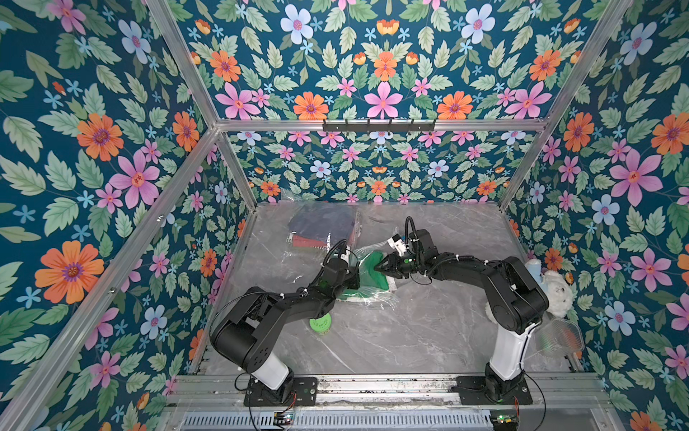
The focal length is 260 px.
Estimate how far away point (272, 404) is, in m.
0.73
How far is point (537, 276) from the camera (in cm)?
88.0
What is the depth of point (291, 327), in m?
0.87
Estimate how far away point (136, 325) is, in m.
0.66
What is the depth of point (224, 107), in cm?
91.0
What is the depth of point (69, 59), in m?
0.51
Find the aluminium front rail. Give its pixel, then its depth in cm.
(191, 393), 76.2 cm
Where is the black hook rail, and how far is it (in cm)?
(346, 127), 94.0 cm
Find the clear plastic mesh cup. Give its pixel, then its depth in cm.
(558, 336), 87.5 cm
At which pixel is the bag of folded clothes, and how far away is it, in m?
(311, 225), 1.019 m
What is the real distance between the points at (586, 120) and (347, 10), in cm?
77.9
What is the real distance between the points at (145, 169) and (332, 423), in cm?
83.0
